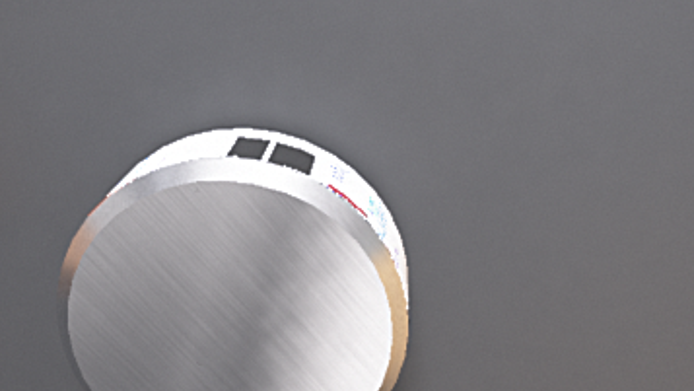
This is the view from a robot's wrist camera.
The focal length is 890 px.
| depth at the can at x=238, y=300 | 21 centimeters |
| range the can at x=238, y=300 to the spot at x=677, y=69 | 13 centimeters |
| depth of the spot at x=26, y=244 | 25 centimeters |
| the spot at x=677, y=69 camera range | 22 centimeters |
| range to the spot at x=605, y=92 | 23 centimeters |
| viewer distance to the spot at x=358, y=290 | 21 centimeters |
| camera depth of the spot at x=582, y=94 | 23 centimeters |
